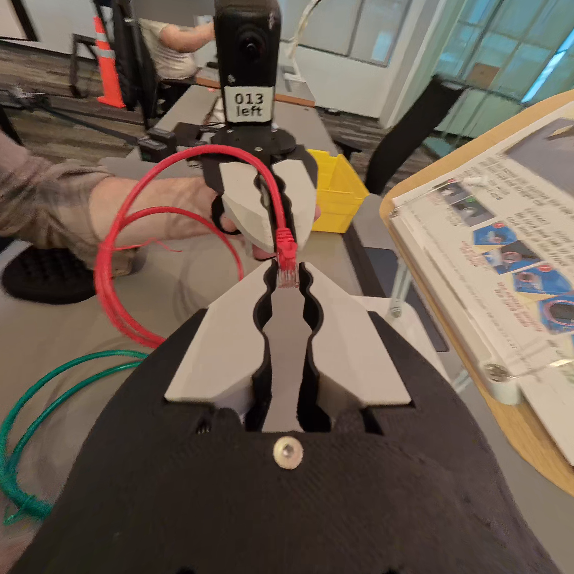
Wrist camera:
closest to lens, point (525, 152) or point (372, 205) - Point (525, 152)
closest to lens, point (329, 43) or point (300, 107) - Point (300, 107)
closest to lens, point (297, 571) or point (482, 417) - Point (297, 571)
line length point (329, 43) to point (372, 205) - 189.1 in
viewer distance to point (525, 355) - 6.5 in
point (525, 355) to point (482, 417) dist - 9.0 in
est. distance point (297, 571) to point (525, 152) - 14.5 in
